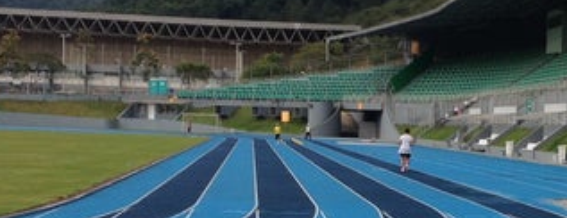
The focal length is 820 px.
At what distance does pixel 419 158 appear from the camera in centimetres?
3422

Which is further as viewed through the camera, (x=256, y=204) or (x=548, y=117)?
(x=548, y=117)

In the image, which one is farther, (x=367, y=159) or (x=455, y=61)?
(x=455, y=61)

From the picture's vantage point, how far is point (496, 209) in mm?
14747

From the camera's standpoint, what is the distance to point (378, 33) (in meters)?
69.3

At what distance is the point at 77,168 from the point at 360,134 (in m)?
43.9

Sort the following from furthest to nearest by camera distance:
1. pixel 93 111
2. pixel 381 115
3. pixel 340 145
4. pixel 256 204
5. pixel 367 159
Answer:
pixel 93 111, pixel 381 115, pixel 340 145, pixel 367 159, pixel 256 204

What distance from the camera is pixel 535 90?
40.5 m

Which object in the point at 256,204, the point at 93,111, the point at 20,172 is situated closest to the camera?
the point at 256,204

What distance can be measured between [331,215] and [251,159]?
54.2 feet

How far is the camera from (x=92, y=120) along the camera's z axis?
69409mm

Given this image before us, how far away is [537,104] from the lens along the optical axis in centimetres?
3921

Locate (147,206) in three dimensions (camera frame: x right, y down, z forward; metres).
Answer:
(-2.30, 1.69, 14.57)

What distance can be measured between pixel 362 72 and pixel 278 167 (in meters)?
47.2

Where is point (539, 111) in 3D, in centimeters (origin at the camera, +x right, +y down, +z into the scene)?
(1233, 9, 3852)

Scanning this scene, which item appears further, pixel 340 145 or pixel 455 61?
pixel 455 61

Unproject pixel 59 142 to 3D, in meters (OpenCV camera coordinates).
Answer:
(-10.37, 1.60, 40.63)

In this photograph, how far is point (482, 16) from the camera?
2272 inches

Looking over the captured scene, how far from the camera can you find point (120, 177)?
1985 centimetres

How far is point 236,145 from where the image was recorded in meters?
42.5

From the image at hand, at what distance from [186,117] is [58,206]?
197 ft

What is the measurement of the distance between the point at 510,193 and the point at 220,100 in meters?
57.2

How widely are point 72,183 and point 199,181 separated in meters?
2.95
